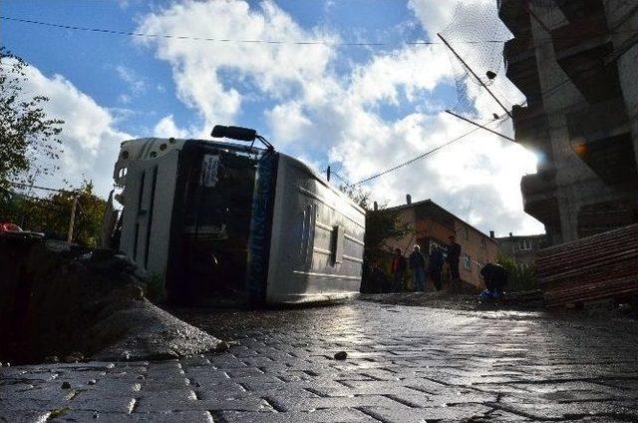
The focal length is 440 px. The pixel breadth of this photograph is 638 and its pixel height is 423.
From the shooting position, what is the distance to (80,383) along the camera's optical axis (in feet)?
7.27

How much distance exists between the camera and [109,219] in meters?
8.33

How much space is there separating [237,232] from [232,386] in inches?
247

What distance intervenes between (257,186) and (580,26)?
14.6 meters

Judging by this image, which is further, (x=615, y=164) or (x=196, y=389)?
(x=615, y=164)

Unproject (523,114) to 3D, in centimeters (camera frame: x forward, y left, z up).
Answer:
(2048, -959, 455)

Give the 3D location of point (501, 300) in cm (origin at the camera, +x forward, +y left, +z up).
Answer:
(1180, -493, -240)

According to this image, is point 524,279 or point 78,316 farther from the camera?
point 524,279

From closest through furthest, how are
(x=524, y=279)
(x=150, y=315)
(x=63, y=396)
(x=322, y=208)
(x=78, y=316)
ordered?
1. (x=63, y=396)
2. (x=150, y=315)
3. (x=78, y=316)
4. (x=322, y=208)
5. (x=524, y=279)

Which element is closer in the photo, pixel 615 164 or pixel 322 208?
pixel 322 208

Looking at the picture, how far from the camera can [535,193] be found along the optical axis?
63.4 feet

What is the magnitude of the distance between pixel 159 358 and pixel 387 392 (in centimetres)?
184

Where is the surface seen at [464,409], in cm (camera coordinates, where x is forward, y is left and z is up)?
(179, -59, -81)

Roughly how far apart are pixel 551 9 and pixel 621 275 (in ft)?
52.5

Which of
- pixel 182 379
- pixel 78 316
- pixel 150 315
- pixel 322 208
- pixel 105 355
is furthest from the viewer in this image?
pixel 322 208

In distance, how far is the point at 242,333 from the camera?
16.0 feet

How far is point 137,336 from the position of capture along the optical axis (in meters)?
3.54

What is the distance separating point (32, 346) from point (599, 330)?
7.26 meters

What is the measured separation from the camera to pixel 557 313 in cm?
871

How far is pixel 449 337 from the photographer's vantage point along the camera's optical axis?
482 centimetres

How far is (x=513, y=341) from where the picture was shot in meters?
4.41

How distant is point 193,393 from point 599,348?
3565 millimetres

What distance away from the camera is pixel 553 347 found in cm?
395
